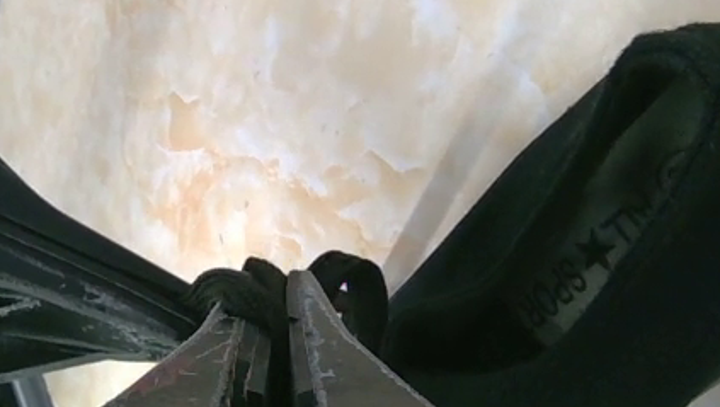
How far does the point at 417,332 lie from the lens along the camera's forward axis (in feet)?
0.589

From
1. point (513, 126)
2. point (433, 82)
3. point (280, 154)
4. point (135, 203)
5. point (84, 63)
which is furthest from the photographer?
point (84, 63)

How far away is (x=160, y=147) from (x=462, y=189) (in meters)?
0.199

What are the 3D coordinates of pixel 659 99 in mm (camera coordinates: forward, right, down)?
(128, 50, -18)

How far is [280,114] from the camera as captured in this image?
0.306 meters

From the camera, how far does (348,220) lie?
0.904 ft

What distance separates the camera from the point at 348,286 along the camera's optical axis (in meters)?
0.179

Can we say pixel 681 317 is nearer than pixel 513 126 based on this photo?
Yes

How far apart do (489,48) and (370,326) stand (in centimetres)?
10.1

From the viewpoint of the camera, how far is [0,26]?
58.4 cm

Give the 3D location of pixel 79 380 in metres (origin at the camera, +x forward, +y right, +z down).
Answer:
(0.455, -0.178, 0.112)

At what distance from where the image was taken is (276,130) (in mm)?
307

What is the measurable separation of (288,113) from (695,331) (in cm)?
19.7

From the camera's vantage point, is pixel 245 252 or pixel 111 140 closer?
pixel 245 252

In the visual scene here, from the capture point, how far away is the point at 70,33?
47.2 centimetres

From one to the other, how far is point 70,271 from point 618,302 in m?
0.108

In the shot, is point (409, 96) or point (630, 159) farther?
point (409, 96)

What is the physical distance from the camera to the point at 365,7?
26.9 cm

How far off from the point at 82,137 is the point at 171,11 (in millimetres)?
128

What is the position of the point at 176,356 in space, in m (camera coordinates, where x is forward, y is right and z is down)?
(0.096, -0.024, 0.020)

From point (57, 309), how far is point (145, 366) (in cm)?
24.8

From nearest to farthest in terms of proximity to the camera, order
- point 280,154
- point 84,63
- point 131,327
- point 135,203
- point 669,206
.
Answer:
point 669,206, point 131,327, point 280,154, point 135,203, point 84,63

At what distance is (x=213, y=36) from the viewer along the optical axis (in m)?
0.343
